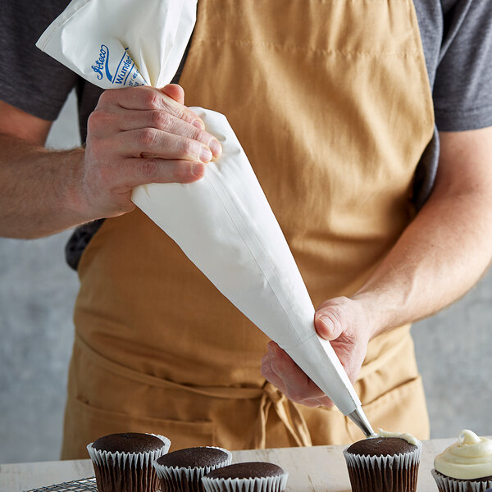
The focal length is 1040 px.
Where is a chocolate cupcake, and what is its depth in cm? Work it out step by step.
Pixel: (127, 462)
Endpoints: (94, 468), (166, 452)
Span in pixels = √((166 − 94)² + (468 − 452)²) = 74 px
Actual span ≈ 6.6 cm
Depth = focal length × actual span ÷ span in pixels = 1040 × 6.6 ÷ 74 = 92.8 cm
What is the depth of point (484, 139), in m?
1.181
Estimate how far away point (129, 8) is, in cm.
84.0
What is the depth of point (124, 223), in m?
1.104
